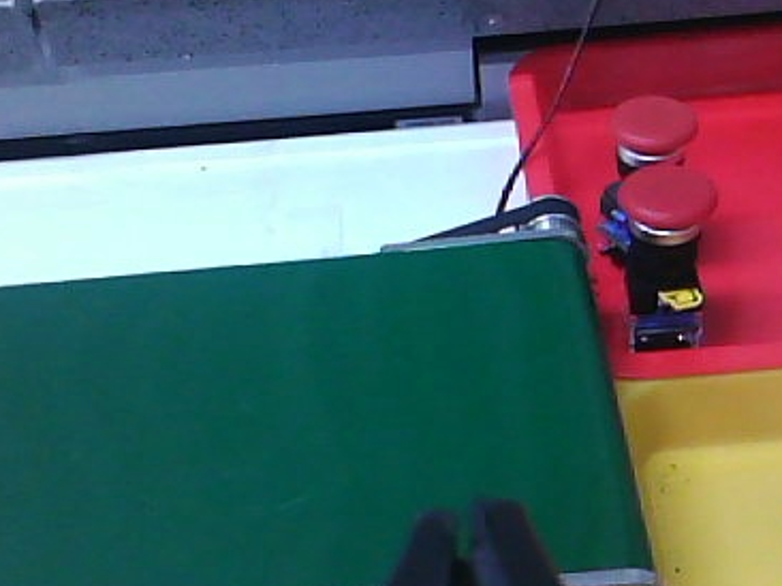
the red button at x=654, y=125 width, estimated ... 35 mm
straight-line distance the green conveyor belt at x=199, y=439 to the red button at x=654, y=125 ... 228 mm
